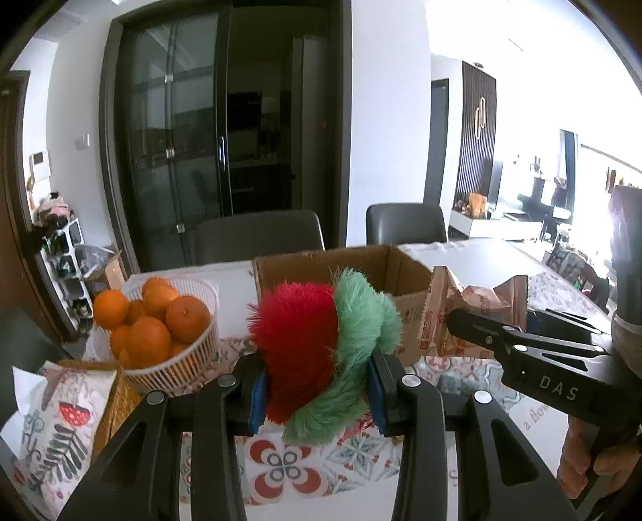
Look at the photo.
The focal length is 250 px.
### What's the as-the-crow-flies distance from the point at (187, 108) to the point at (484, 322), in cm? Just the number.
163.1

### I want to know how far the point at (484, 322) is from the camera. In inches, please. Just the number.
4.8

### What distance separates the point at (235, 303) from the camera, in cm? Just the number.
50.5

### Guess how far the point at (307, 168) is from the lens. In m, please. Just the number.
1.585

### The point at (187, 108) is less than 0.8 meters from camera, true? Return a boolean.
false

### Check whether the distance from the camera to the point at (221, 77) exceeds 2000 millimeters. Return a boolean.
false

